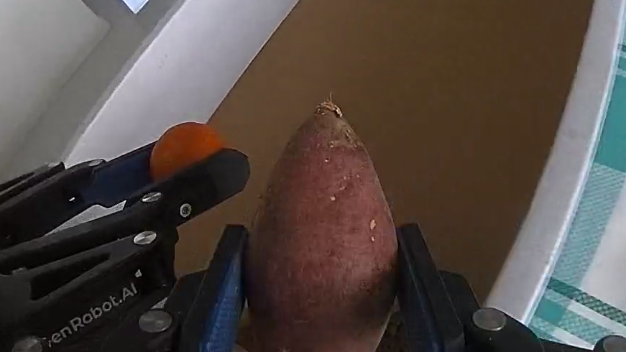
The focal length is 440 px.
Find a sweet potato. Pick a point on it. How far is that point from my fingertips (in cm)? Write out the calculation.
Where the fingertips would meet: pixel (323, 245), depth ≈ 12.9 cm
Sweet potato: pixel (322, 240), depth ≈ 10.0 cm
Forward = object depth − fingertip depth = 10.0 − 12.9 = -2.9 cm
Right of the fingertips ≈ -0.1 cm
Down from the fingertips ≈ -0.9 cm
Total distance = √(forward² + right² + down²) = √((-2.9)² + (-0.1)² + (-0.9)²) = 3.0 cm
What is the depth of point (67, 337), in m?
0.086
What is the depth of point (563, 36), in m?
0.275
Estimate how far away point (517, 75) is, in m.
0.276
